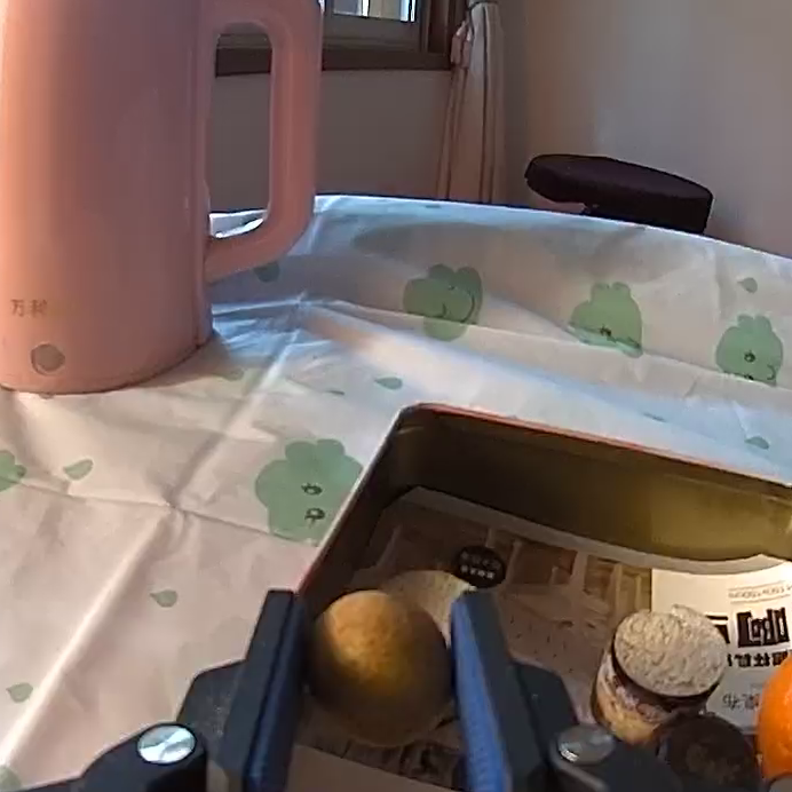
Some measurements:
Operator: Calling sorted(objects, key=lambda o: o.y) on pixel coordinates with y pointing down, which is first, the round yellowish-brown fruit located at (377, 666) or the pink kettle?
Robot: the pink kettle
Operator: Taking error as where the robot ended minus where it should be, in image x increasing rightward: if it should be at the pink kettle but ended at the round yellowish-brown fruit located at (377, 666), is the error positive or negative?
Robot: positive
Operator: Is the pink kettle most distant from the right or left edge of the photo?
Robot: right
Operator: If depth is the z coordinate along the optical axis, pointing away from the lens, is the depth of the round yellowish-brown fruit located at (377, 666) lower than that of the pink kettle?
Robot: yes
Operator: Would the round yellowish-brown fruit located at (377, 666) need a longer hook than the pink kettle to pull it in to the camera?
Robot: no
